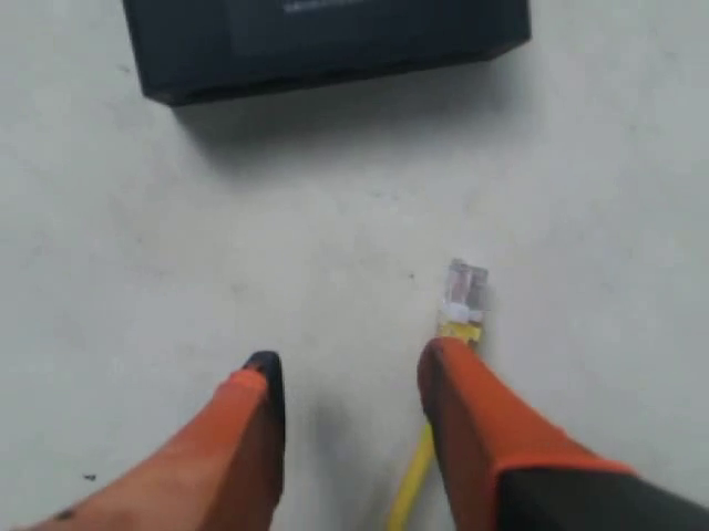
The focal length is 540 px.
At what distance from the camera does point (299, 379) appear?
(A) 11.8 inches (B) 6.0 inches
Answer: (B) 6.0 inches
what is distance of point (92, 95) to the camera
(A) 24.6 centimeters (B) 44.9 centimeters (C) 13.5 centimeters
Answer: (C) 13.5 centimeters
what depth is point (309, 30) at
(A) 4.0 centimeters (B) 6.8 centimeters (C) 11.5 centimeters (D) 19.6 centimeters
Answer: (C) 11.5 centimeters
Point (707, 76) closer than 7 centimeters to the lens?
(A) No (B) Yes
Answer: (A) No
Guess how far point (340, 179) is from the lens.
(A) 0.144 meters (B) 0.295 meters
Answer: (A) 0.144 meters
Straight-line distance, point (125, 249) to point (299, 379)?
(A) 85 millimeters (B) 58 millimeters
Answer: (B) 58 millimeters
